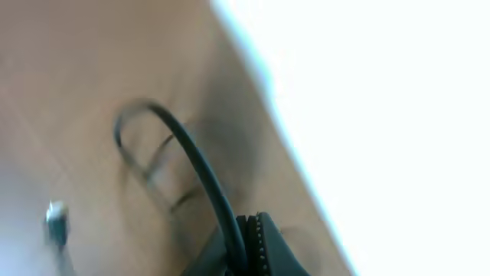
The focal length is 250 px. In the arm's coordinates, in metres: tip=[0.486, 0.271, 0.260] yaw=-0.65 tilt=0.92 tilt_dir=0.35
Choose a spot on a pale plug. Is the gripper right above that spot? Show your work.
Pale plug: pixel (56, 217)
Spot straight below the gripper: (121, 213)
Gap right in the picture: about -0.066 m
Gap up in the picture: about -0.005 m
Picture right, in the arm's axes = (cos(yaw), sin(yaw)) = (cos(-0.65), sin(-0.65)) = (0.796, -0.605)
Picture up, in the arm's axes = (-sin(yaw), cos(yaw)) = (0.605, 0.796)
Move = gap right * picture right + gap up * picture up = -0.066 * (0.796, -0.605) + (-0.005) * (0.605, 0.796) = (-0.056, 0.036) m
New position = tip + move = (0.486, 0.271) + (-0.056, 0.036) = (0.430, 0.307) m
Length of the move = sqrt((-0.056)^2 + 0.036^2) = 0.067 m
Lined up (within 0.02 m)? 0.067 >= 0.02, so no
